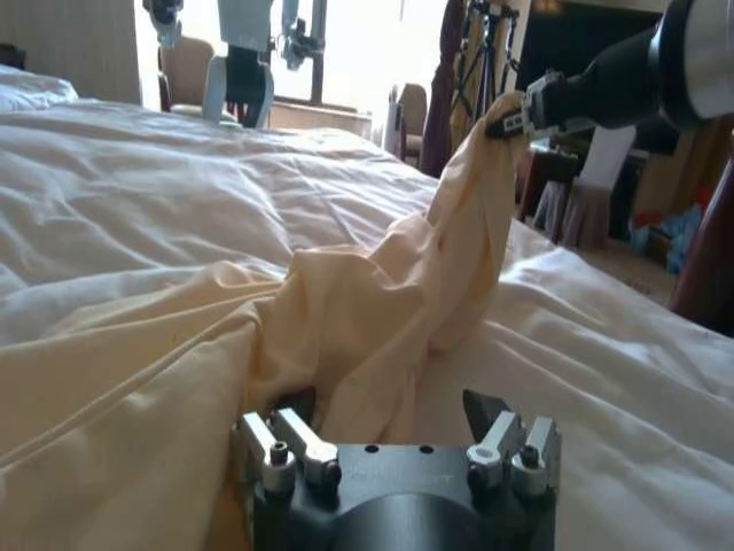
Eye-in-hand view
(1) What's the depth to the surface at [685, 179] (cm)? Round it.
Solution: 423 centimetres
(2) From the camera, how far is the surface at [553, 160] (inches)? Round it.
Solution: 125 inches
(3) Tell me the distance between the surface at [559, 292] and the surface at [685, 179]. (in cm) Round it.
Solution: 509 centimetres
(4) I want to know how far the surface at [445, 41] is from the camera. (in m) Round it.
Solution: 1.29 metres
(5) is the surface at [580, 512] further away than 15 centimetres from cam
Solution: yes
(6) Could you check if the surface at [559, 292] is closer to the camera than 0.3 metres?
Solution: no
